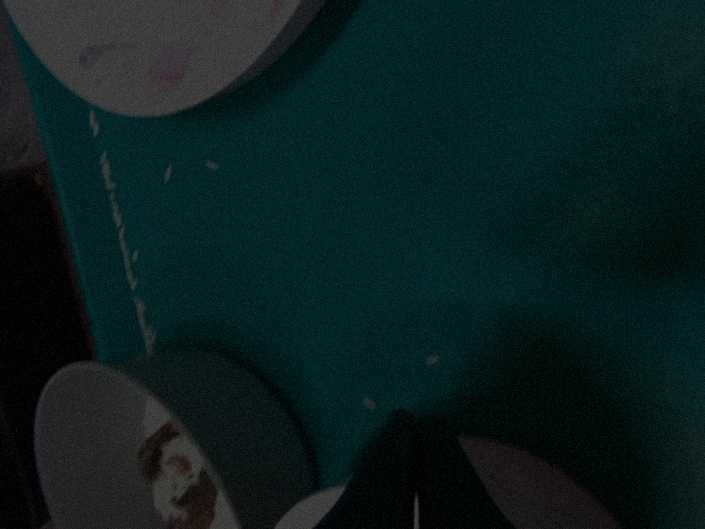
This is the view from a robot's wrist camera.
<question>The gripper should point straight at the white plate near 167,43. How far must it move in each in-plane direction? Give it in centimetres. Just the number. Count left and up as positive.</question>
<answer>(8.8, 6.9)</answer>
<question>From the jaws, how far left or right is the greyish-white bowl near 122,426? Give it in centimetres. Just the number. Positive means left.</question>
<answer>12.7</answer>
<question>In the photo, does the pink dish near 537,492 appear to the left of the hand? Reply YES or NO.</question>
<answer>NO</answer>
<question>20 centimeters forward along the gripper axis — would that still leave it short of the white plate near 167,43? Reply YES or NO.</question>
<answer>NO</answer>
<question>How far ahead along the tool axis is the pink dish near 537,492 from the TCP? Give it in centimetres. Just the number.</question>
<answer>2.2</answer>
